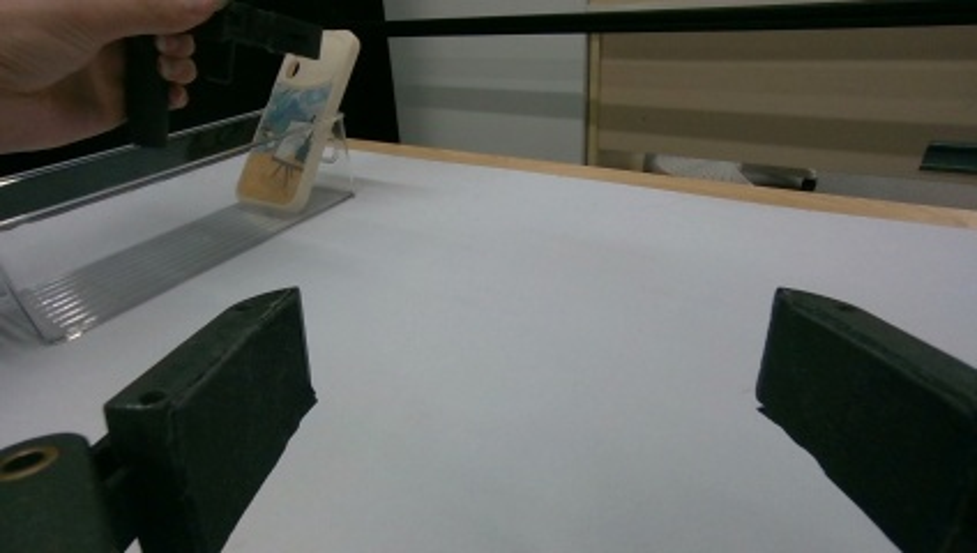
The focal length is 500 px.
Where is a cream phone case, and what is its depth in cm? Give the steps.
Pixel: (275, 180)
Edges: (268, 205), (328, 31)
Apparent span = sqrt((328 - 268)^2 + (205 - 31)^2) = 184 px
True span: about 16.7 cm
Distance = focal length * true span / apparent span = 500 * 16.7 / 184 = 45.4 cm
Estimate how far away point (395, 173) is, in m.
0.505
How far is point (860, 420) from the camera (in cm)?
7.5
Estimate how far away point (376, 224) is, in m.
0.400
